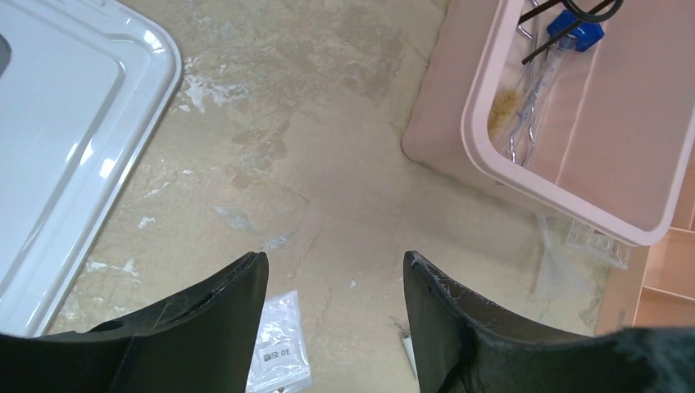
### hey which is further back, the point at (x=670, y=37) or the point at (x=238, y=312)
The point at (x=670, y=37)

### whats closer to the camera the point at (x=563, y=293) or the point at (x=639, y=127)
The point at (x=639, y=127)

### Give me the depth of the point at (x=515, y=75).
39.9 cm

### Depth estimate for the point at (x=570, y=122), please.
38.8 cm

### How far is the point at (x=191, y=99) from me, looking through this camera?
29.1 cm

